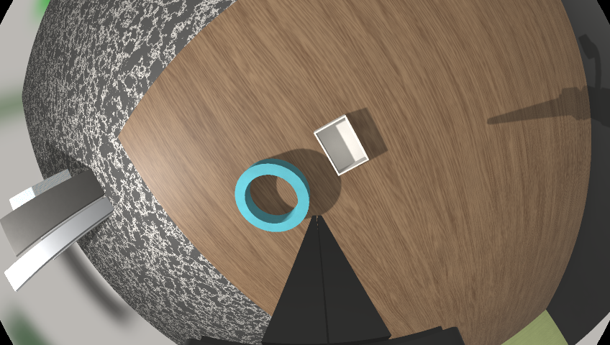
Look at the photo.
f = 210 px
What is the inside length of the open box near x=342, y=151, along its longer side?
About 61 mm

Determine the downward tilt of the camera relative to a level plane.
About 70°

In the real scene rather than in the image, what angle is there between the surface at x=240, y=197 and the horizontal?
About 0°

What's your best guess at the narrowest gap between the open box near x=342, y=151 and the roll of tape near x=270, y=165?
About 43 mm

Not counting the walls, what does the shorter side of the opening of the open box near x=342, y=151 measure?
About 42 mm

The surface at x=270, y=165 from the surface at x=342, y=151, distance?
About 98 mm

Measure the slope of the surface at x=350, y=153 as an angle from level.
About 0°

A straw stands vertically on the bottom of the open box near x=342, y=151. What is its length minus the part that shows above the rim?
About 14 mm

